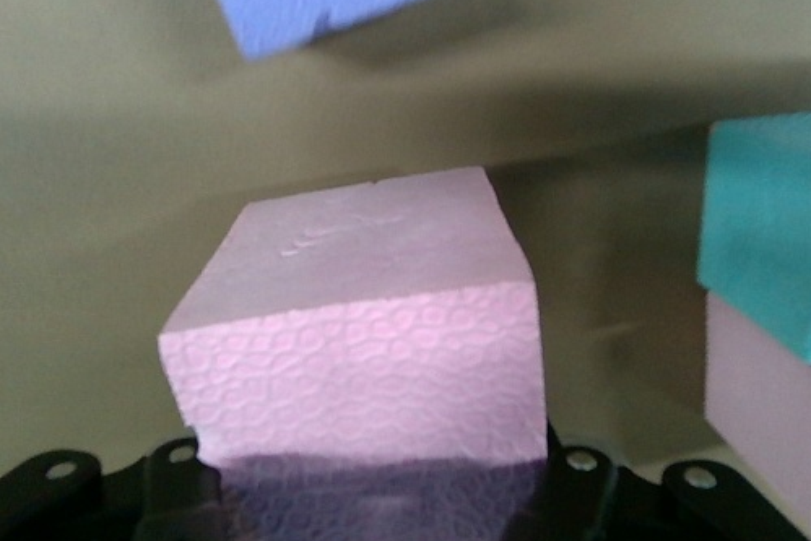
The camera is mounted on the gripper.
Input: Depth to the pink block at column 358, row 322, please. I need it in millimetres. Tell me briefly.
Output: Depth: 95 millimetres.
Input: how wide would u say the pink block at column 358, row 322 is
I need it in millimetres. Tell me briefly.
Output: Roughly 57 millimetres.
